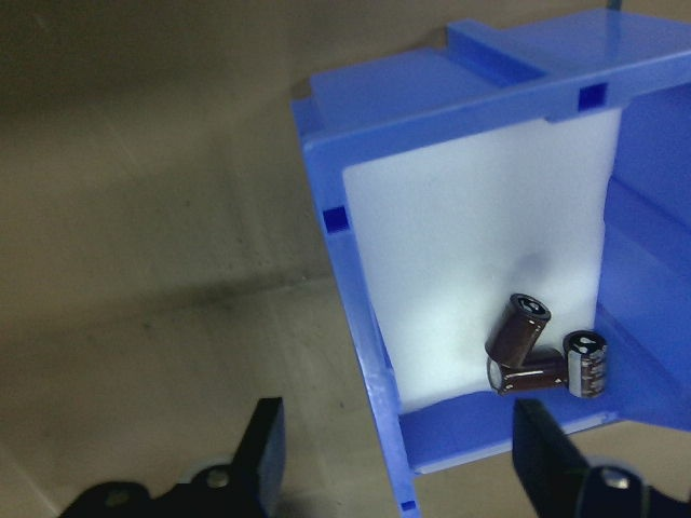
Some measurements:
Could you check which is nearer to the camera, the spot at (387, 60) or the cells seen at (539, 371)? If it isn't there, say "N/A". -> The spot at (387, 60).
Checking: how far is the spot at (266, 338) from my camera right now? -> 37.8 centimetres.
